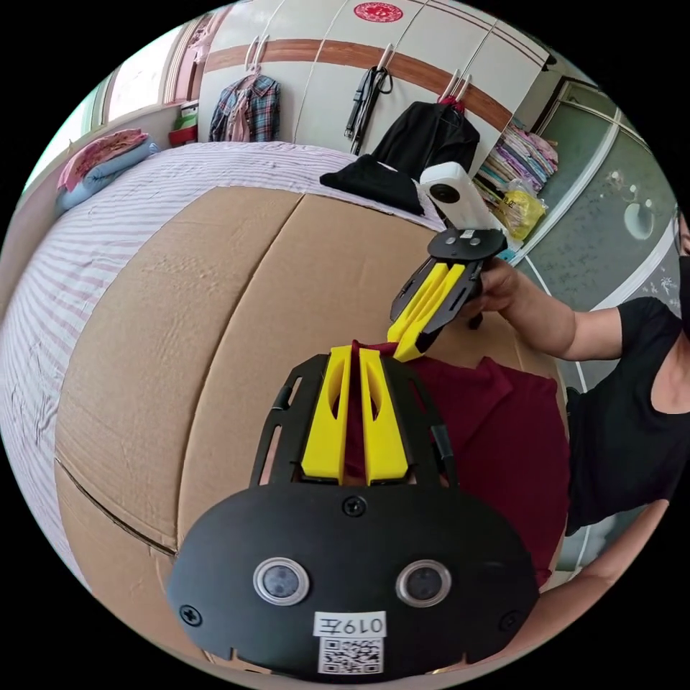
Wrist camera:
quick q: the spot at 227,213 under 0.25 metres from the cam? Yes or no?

no

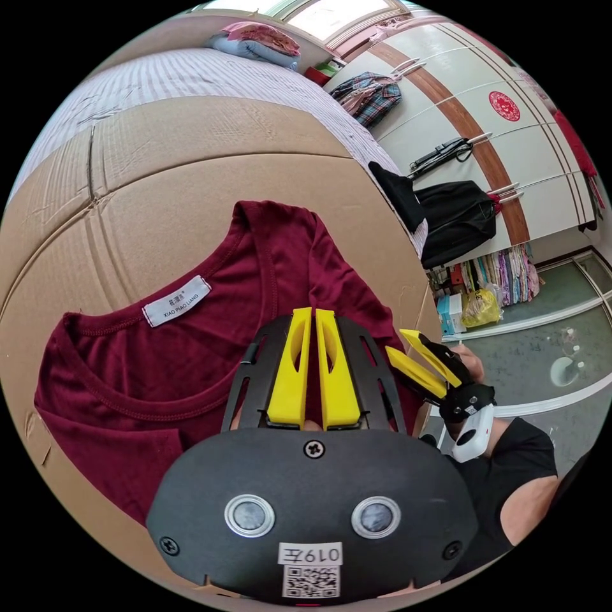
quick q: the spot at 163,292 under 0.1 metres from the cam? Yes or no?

no

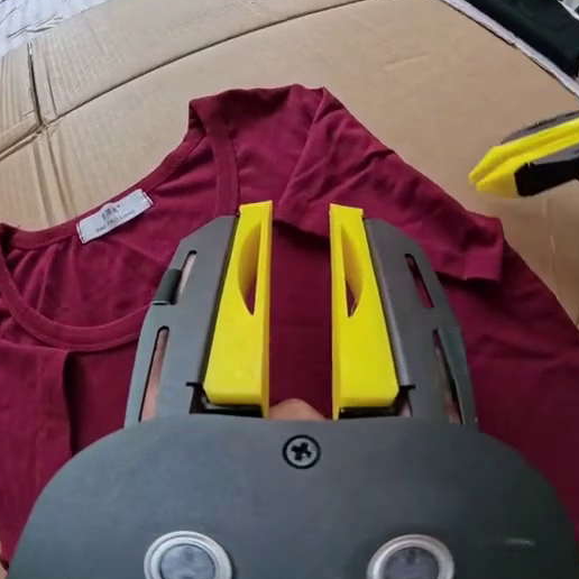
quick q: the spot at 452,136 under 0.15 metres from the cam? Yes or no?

no

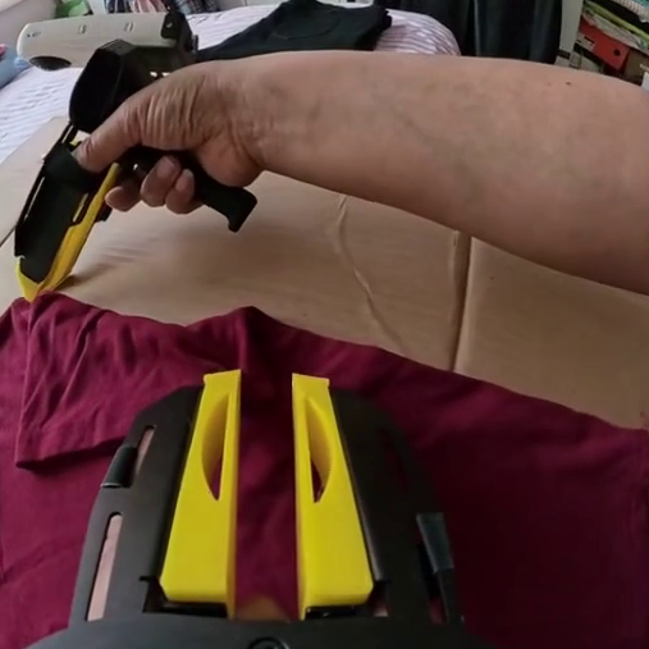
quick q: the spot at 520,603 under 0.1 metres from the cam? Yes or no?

no

